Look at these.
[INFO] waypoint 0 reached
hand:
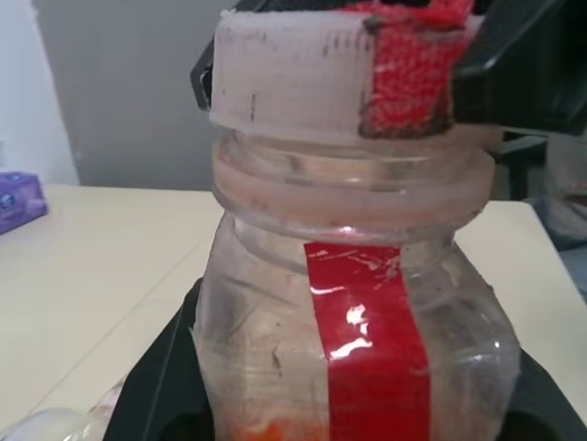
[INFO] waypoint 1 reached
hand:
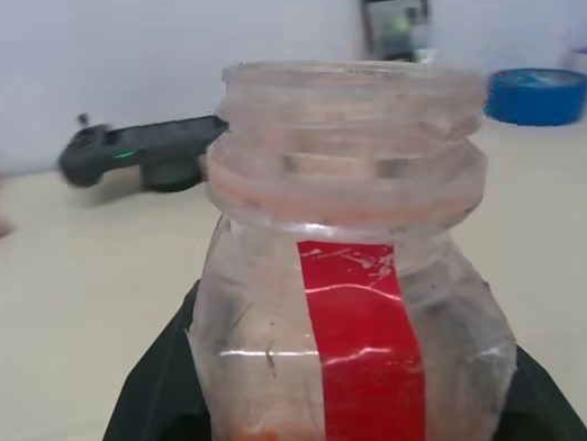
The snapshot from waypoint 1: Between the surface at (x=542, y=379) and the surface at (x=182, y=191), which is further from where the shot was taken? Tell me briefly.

The surface at (x=182, y=191), by depth.

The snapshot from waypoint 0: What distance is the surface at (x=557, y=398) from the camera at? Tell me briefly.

It's 61 millimeters away.

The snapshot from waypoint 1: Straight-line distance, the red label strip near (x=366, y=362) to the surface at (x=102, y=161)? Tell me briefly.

430 millimeters

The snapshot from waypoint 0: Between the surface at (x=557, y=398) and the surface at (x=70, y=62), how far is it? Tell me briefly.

approx 906 millimeters

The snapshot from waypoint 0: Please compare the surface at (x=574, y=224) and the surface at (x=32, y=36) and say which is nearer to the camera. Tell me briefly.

The surface at (x=32, y=36) sits closer.

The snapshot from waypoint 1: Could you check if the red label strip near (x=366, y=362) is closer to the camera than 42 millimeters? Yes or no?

no

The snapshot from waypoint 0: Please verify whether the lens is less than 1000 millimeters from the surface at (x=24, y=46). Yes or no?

yes

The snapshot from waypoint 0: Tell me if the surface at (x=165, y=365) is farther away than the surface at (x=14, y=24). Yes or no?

no

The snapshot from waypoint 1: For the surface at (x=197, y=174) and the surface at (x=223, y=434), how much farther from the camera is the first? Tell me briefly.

413 millimeters farther.

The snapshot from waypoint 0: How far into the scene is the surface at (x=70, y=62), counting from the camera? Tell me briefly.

795 millimeters.

